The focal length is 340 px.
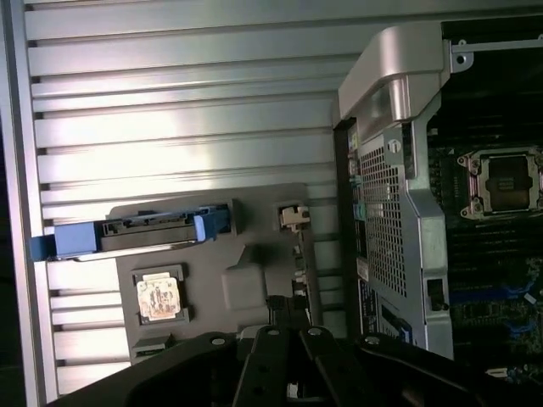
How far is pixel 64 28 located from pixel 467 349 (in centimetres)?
56.7

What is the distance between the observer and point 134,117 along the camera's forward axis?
1.209 feet

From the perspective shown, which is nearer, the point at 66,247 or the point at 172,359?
the point at 172,359

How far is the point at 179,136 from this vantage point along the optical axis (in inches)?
14.54

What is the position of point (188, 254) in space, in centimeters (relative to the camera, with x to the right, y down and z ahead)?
(-8.9, 5.1, 36.3)

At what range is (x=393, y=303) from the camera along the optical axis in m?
0.259

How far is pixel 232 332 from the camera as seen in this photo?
364 mm

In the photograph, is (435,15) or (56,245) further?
(435,15)

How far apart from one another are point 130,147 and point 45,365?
264mm

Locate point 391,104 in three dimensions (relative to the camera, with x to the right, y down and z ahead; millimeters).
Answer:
(79, -68, 218)

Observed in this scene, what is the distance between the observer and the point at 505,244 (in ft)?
1.166

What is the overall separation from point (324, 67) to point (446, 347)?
11.71 inches

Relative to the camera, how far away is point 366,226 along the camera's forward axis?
0.315 m

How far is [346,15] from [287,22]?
0.066m

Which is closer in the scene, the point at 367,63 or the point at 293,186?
the point at 367,63

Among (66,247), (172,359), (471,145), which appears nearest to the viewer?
(172,359)

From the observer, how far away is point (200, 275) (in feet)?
1.194

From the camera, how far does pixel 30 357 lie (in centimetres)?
37.2

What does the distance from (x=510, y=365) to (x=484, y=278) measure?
9.9 centimetres

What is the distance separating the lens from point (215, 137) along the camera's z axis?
14.57 inches

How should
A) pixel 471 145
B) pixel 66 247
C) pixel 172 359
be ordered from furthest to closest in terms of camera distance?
1. pixel 471 145
2. pixel 66 247
3. pixel 172 359

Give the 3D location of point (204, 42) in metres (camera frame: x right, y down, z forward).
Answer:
(-0.073, -0.183, 0.368)

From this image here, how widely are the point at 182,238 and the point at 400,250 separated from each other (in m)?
0.150
